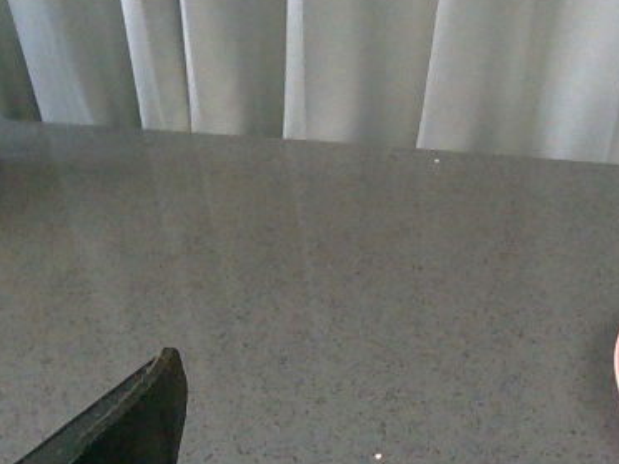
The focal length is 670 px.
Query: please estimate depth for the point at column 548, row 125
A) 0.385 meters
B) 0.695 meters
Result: B)
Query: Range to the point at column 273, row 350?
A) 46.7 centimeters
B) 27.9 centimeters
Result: A)
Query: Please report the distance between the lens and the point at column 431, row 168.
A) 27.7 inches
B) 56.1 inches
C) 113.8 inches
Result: A)
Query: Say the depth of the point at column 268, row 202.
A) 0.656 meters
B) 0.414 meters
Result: A)
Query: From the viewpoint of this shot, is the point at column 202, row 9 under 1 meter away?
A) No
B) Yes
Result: B)
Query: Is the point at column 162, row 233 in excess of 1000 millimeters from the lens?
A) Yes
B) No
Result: B)
